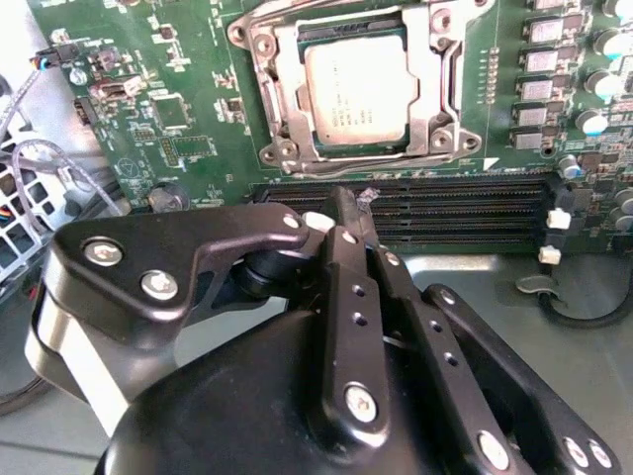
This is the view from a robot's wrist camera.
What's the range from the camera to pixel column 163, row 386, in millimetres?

60

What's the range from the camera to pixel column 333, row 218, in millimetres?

139

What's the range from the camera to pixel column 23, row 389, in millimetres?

176

